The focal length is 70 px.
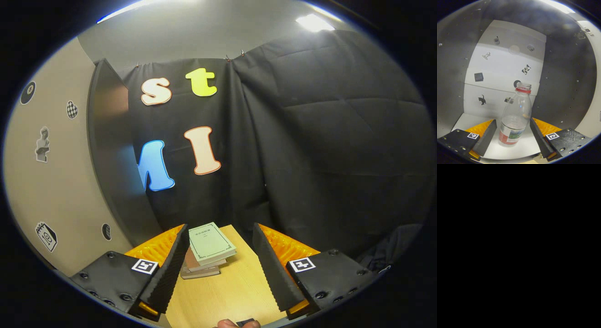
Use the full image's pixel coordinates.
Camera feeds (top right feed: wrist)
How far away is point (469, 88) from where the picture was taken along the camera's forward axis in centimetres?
26.5

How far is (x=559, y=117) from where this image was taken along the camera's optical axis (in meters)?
0.198

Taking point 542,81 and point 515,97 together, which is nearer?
point 515,97

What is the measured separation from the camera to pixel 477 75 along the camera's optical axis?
0.906 feet

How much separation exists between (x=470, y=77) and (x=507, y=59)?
189 mm

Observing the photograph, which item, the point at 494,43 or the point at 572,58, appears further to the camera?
the point at 494,43

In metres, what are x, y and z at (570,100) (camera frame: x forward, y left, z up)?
(0.183, -0.169, -0.066)

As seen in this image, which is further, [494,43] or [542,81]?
[542,81]

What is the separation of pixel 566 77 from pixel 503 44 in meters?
0.321

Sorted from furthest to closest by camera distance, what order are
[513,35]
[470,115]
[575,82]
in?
[513,35]
[470,115]
[575,82]

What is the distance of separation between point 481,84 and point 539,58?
32.9 cm

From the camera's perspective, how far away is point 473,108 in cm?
27.6

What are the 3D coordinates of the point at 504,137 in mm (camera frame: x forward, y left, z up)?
(122, 30, -147)

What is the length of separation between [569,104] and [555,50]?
0.281m

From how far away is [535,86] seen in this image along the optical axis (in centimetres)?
37.6

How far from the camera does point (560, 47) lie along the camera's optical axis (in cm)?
26.4

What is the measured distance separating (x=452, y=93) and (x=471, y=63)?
0.569 feet

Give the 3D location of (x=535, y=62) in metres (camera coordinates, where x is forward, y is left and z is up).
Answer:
(0.372, -0.088, 0.117)

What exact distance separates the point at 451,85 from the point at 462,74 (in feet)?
0.268

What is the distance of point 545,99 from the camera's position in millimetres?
300

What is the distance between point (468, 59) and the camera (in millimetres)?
230

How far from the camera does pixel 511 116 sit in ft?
0.405

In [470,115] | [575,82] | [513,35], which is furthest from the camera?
[513,35]
